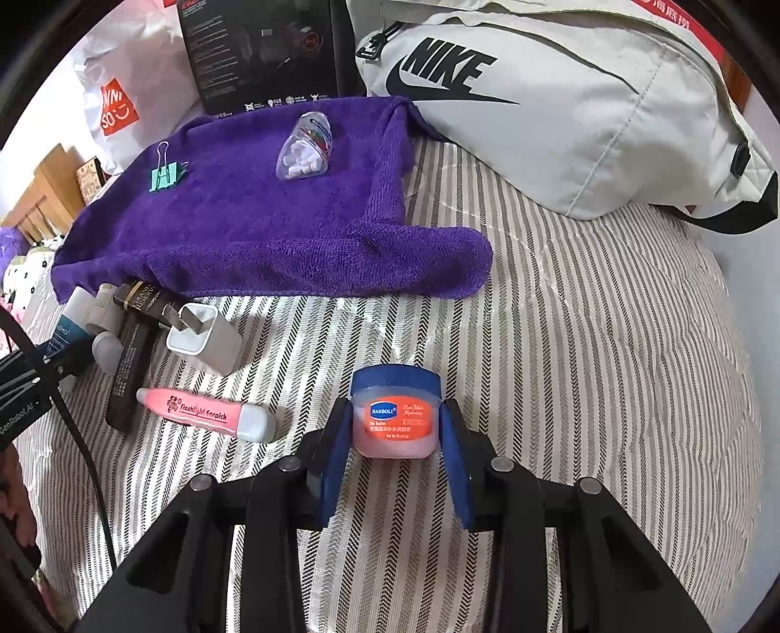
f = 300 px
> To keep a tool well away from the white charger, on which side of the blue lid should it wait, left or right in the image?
right
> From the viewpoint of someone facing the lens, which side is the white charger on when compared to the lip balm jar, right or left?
right
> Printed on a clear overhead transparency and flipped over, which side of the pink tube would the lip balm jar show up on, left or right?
left
